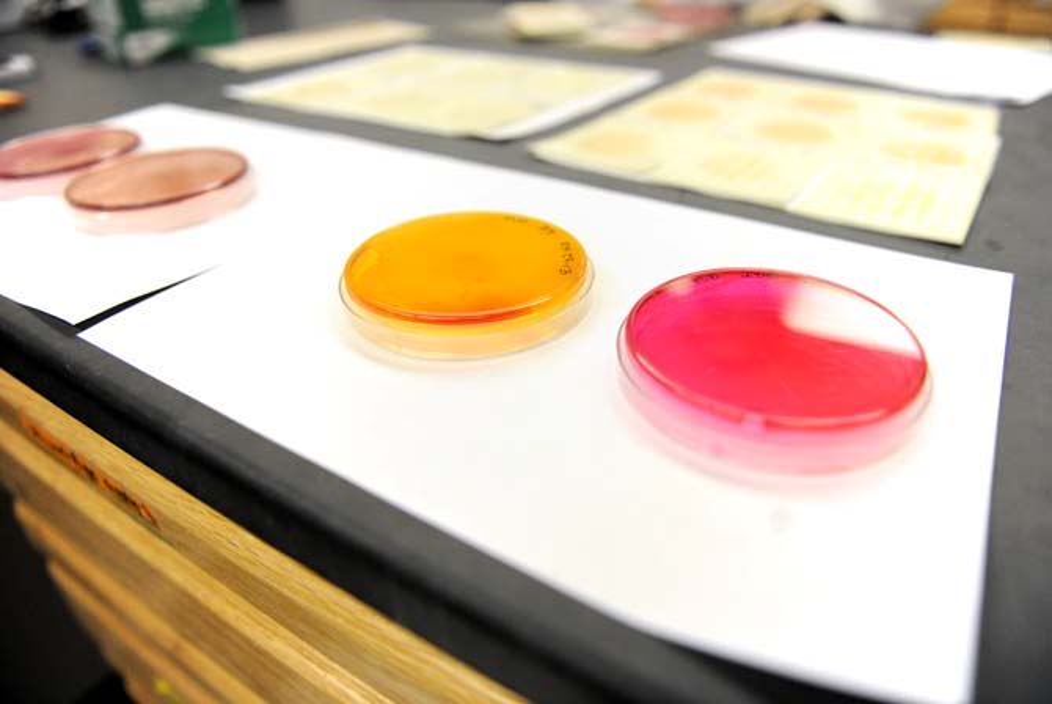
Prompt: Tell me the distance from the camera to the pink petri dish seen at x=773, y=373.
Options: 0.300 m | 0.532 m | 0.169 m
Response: 0.300 m

